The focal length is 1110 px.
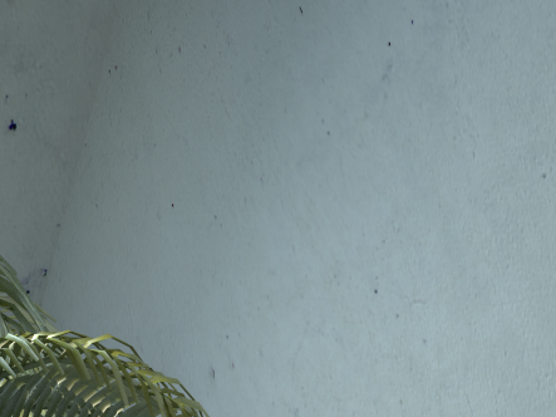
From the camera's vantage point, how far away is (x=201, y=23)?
220 cm

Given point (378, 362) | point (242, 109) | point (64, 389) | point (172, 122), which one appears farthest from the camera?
point (172, 122)

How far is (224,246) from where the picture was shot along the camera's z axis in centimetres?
226

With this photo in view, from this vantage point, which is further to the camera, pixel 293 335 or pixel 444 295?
pixel 293 335

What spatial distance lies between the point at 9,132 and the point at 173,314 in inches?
20.4

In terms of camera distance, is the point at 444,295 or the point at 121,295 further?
the point at 121,295

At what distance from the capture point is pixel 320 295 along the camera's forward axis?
2082 millimetres

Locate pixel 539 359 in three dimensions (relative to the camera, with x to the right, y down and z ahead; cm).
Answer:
(42, 24, 175)

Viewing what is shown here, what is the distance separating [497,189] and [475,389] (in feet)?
1.15

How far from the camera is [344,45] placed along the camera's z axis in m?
1.94

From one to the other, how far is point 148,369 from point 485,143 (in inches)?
29.2

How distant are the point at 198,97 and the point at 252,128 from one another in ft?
0.54

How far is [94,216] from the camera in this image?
2.57 metres

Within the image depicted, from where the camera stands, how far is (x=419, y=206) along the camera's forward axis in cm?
187

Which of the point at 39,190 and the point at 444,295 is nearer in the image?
the point at 444,295

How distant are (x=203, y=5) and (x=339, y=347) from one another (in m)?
0.71

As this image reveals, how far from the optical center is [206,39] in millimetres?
2196

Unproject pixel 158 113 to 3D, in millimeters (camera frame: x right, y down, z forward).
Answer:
(-247, -197, 2340)

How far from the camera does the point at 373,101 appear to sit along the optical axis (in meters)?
1.91

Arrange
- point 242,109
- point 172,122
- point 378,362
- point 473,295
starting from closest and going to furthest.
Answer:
1. point 473,295
2. point 378,362
3. point 242,109
4. point 172,122

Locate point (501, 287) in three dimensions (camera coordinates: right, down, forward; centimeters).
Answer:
(36, 13, 178)

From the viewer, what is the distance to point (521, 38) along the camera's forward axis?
168 cm

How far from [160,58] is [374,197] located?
2.04 feet
